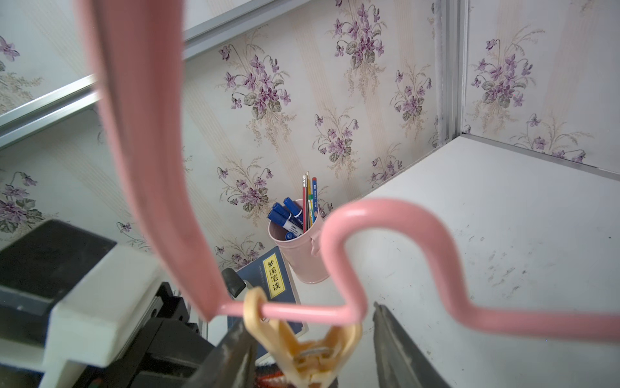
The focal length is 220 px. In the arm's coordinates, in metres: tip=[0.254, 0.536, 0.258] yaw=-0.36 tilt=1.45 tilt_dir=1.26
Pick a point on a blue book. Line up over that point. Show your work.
Blue book: pixel (265, 272)
Where the gripper would land: (313, 316)
Error right in the image ≈ -0.189 m
Error up in the image ≈ 0.232 m
Image right, in the arm's axes = (cos(yaw), sin(yaw)) = (cos(-0.36), sin(-0.36)) = (0.936, -0.352)
Image up, in the arm's axes = (-sin(yaw), cos(yaw)) = (0.352, 0.936)
Move = error right × image right + error up × image up = -0.189 × (0.936, -0.352) + 0.232 × (0.352, 0.936) = (-0.095, 0.284) m
New position = tip + move = (0.254, 0.536) + (-0.095, 0.284) = (0.159, 0.820) m
Length of the move = √((-0.095)² + 0.284²) = 0.299 m
Lined up before the move (within 0.02 m)? 0.299 ≥ 0.02, so no
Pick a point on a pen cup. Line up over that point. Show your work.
Pen cup: pixel (300, 251)
Where the gripper would land: (313, 316)
Error right in the image ≈ -0.081 m
Error up in the image ≈ 0.192 m
Image right, in the arm's axes = (cos(yaw), sin(yaw)) = (cos(-0.36), sin(-0.36)) = (0.936, -0.352)
Image up, in the arm's axes = (-sin(yaw), cos(yaw)) = (0.352, 0.936)
Move = error right × image right + error up × image up = -0.081 × (0.936, -0.352) + 0.192 × (0.352, 0.936) = (-0.008, 0.208) m
New position = tip + move = (0.254, 0.536) + (-0.008, 0.208) = (0.246, 0.744) m
Length of the move = √((-0.008)² + 0.208²) = 0.208 m
Lined up before the move (within 0.02 m)? 0.208 ≥ 0.02, so no
